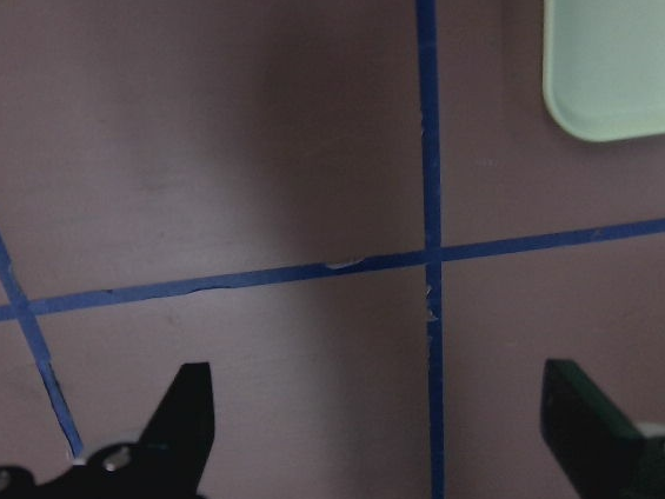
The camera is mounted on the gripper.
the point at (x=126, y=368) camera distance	339 millimetres
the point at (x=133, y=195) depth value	293 millimetres
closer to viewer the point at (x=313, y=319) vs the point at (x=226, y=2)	the point at (x=226, y=2)
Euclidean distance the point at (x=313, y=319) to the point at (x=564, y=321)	162 millimetres
